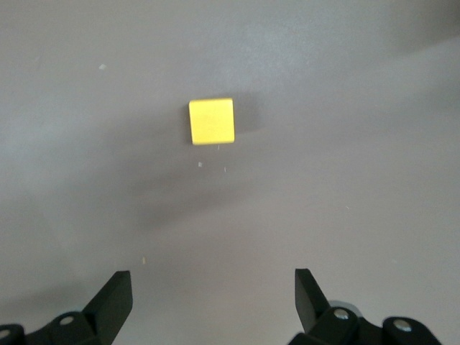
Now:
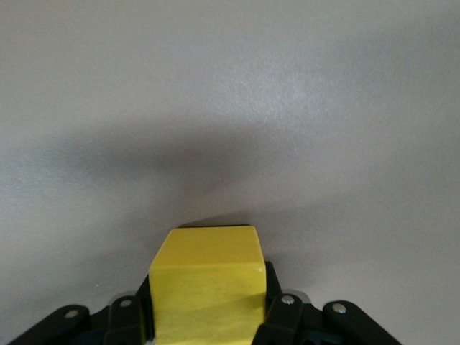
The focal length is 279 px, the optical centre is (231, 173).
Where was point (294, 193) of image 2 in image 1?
[250, 77]
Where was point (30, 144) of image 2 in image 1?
[133, 53]
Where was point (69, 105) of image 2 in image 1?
[150, 35]
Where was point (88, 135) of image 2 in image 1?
[158, 49]
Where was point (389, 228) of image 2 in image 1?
[294, 95]
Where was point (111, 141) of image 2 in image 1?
[168, 52]
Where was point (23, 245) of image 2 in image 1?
[129, 101]
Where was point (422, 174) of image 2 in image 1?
[309, 69]
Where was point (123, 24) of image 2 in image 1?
out of view
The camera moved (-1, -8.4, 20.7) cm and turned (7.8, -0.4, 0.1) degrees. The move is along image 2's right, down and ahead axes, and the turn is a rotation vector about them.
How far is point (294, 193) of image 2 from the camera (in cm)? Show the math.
In image 1: (250, 77)
Lens distortion: small
Without the rotation = (250, 77) rotated by (-7.8, 0.4, -0.1) degrees = (251, 118)
Parallax in y = 118 - 193 = -75 px
Pixels from centre = 118 - 173 = -55 px
Depth = (focal length * move down - pixels from centre * move ahead) / parallax = (279 * (-8.4) - (-55) * 20.7) / (-75) = (-2343.6 - (-1138.5)) / (-75) = -1205.1 / (-75) = 16.1 cm
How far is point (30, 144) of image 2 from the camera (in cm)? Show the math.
In image 1: (133, 53)
Lens distortion: small
Without the rotation = (133, 53) rotated by (-7.8, 0.4, -0.1) degrees = (140, 96)
Parallax in x = 140 - 30 = 110 px
Pixels from centre = 140 - 231 = -91 px
Depth = (focal length * move right - pixels from centre * move ahead) / parallax = (279 * (-1) - (-91) * 20.7) / 110 = (-279 - (-1883.7)) / 110 = 1604.7 / 110 = 14.6 cm
